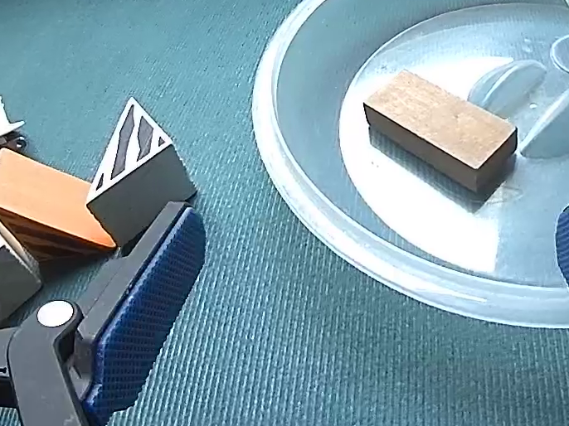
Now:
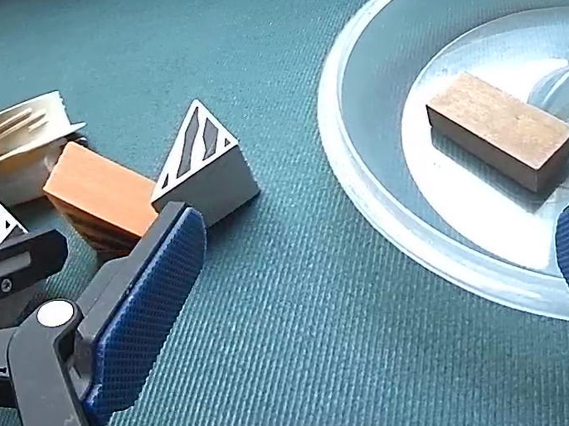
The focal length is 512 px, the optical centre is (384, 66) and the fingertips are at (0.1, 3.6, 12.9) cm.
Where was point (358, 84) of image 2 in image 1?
[295, 81]
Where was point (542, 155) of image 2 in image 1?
[482, 154]
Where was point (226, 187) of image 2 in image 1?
[162, 187]
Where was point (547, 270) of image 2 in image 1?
[490, 273]
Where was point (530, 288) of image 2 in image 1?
[471, 292]
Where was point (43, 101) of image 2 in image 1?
out of view
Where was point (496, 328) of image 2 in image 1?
[437, 332]
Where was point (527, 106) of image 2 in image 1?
[467, 104]
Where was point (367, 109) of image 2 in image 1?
[304, 107]
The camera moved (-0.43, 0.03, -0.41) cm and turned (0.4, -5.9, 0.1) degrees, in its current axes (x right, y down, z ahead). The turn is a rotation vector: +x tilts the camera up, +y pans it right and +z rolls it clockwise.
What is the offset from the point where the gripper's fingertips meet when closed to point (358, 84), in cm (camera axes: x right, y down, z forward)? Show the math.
Match in image 1: (295, 81)
Lens distortion: small
With the camera's turn undone = (295, 81) rotated by (-0.4, 5.9, -0.1) degrees = (349, 84)
Parallax in x = 349 − 358 = -9 px, too small to triangulate
Estimated depth ≈ 21.9 cm
Right of the camera = (x − centre x) × depth ÷ focal length = (358 − 384) × 21.9 ÷ 512 = -1.1 cm
Down from the camera = (y − centre y) × depth ÷ focal length = (84 − 66) × 21.9 ÷ 512 = 0.8 cm
Offset = (right, down, depth) − fingertips = (-1.1, 0.8, 21.9) − (0.1, 3.6, 12.9) = (-1.2, -2.8, 9.0) cm
Is that point where the fingertips would close? no
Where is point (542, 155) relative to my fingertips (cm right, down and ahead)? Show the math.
Match in image 1: (482, 154)
Lens distortion: small
With the camera's turn undone = (482, 154) rotated by (-0.4, 5.9, -0.1) degrees = (538, 160)
Parallax in y = 160 − 155 = 5 px, too small to triangulate
Estimated depth ≈ 18.2 cm
Right of the camera ≈ 5.9 cm
Down from the camera ≈ 3.3 cm
Offset = (right, down, depth) − fingertips = (5.9, 3.3, 18.2) − (0.1, 3.6, 12.9) = (5.8, -0.3, 5.3) cm
Is that point where the fingertips would close? no
